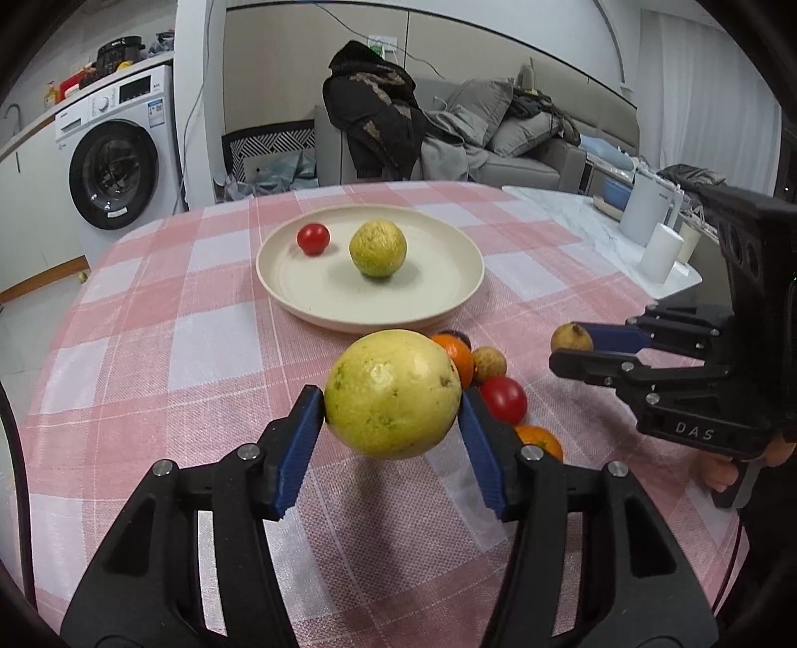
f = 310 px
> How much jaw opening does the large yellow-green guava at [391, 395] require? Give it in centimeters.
approx. 5.2 centimeters
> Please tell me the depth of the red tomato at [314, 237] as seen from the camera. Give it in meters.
approx. 0.314 meters
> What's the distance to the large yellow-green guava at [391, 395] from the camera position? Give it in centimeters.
approx. 10.5 centimeters
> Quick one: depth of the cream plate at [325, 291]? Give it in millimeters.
approx. 278 millimeters
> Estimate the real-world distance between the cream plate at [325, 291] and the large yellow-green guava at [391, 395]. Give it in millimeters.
approx. 189 millimeters
